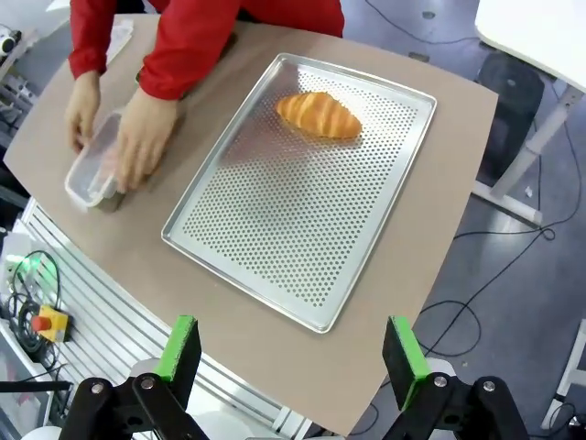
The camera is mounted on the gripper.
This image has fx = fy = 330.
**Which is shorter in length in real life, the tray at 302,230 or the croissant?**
the croissant

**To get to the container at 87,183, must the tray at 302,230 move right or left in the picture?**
left

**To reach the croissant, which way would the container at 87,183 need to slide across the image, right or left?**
right

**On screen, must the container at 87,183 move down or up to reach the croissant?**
up

